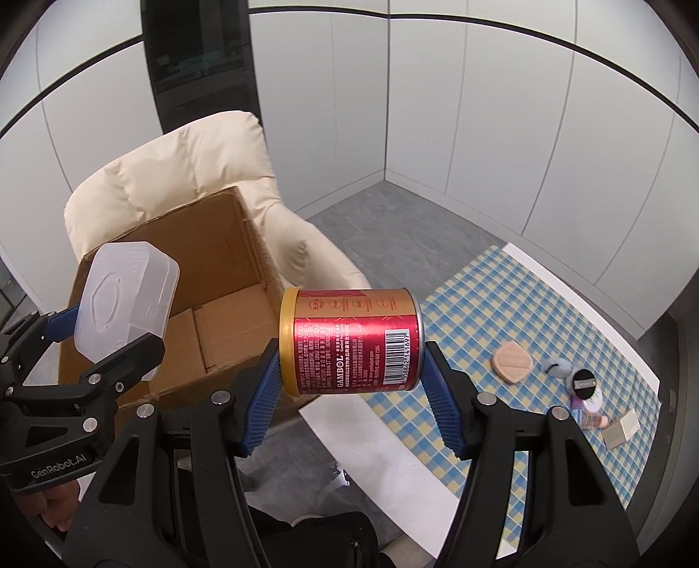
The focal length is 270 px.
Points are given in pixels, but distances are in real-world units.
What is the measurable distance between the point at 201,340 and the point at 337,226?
0.98 m

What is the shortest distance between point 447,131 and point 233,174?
1.06m

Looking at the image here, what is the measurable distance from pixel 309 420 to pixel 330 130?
1190 mm

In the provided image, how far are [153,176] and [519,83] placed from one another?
1.26 metres

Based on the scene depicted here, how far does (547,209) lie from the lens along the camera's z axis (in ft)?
3.08

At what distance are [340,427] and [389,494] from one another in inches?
4.35

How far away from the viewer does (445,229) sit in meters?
1.27

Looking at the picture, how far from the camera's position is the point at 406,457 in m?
0.27

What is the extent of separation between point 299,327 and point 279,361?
0.054 ft

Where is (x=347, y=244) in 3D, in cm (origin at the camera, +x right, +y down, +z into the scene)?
(-1.1, -13.7, 121.6)

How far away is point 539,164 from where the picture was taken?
0.86 m

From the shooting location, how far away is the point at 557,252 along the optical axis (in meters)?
1.00

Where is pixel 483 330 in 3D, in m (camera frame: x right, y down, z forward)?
(0.212, 0.088, 0.387)

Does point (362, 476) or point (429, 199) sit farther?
point (429, 199)

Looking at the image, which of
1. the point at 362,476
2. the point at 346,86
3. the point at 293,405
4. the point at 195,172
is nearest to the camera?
the point at 362,476

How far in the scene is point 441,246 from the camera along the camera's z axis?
1194 mm

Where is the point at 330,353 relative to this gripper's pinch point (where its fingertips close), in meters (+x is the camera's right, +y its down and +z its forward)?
(-0.009, -0.006, -0.027)

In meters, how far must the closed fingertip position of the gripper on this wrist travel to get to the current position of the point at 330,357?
0.03

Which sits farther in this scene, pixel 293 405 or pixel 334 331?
pixel 293 405

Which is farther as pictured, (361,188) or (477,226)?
(361,188)

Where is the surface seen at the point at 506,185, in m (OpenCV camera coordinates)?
(0.722, -0.413, 1.047)

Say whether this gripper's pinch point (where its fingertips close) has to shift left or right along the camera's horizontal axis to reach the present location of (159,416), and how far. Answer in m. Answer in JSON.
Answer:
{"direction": "left", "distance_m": 0.060}

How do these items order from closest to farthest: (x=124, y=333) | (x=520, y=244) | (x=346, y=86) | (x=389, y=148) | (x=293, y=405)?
(x=124, y=333)
(x=293, y=405)
(x=346, y=86)
(x=520, y=244)
(x=389, y=148)

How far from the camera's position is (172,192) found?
1.540 ft

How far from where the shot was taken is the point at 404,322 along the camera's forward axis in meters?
0.11

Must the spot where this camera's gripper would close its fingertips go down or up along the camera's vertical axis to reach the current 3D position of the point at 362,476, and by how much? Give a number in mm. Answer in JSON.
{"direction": "down", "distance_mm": 204}

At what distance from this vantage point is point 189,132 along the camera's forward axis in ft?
1.47
